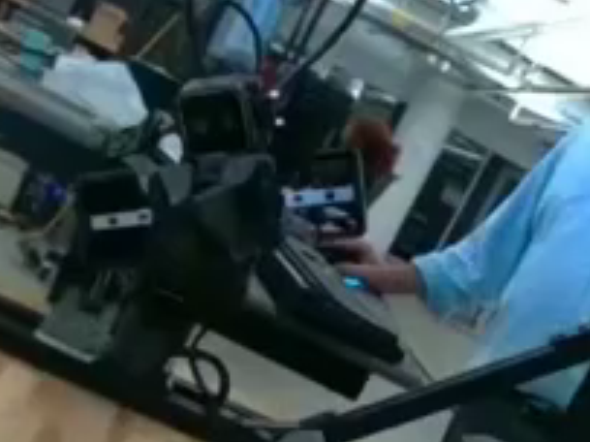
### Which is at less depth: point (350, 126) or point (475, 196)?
point (350, 126)

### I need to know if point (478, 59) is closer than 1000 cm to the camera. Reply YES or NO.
YES

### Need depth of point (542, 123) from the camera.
About 411 cm from the camera.

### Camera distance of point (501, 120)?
I'd say 411 cm.

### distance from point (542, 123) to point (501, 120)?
They're about 18 cm apart.

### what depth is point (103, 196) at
62 cm or so.

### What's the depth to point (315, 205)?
64 cm from the camera.

